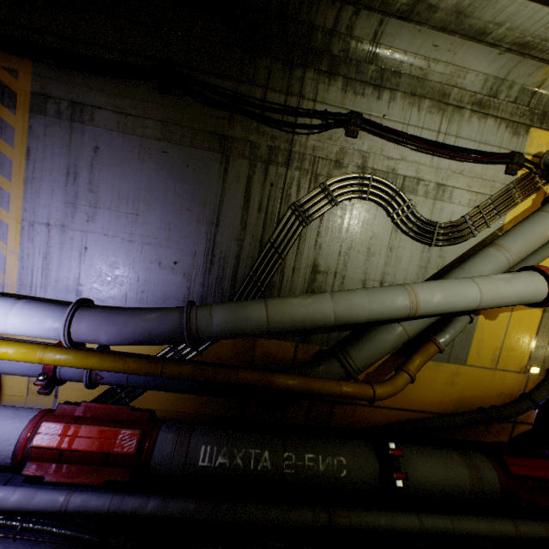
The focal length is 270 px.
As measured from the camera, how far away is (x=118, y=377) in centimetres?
396

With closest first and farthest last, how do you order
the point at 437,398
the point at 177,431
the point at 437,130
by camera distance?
1. the point at 177,431
2. the point at 437,130
3. the point at 437,398

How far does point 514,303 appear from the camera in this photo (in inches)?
157

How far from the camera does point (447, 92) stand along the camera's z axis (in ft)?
15.2

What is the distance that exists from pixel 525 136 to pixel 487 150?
2.46 ft

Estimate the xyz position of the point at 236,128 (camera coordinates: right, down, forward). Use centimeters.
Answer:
(-61, -233, 437)

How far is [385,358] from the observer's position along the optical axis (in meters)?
5.17

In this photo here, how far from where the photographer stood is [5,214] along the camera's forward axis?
420 centimetres

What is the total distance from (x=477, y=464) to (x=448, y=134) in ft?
18.0

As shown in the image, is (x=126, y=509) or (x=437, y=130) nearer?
(x=126, y=509)

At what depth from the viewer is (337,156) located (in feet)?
15.1

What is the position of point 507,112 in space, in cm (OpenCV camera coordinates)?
(406, -282, 478)

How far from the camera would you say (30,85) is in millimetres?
4008

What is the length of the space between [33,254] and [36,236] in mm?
292

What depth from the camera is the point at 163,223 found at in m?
4.45

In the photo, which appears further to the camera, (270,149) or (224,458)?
(270,149)

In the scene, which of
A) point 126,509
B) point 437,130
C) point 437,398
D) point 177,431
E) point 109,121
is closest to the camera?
point 126,509

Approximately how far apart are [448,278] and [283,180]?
3131mm

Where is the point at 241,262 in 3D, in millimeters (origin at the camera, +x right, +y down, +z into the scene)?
(-561, -211, 4660)

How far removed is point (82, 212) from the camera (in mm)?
4309

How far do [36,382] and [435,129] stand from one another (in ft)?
23.5

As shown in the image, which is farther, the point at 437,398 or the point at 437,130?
the point at 437,398

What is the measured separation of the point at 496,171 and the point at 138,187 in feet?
20.2
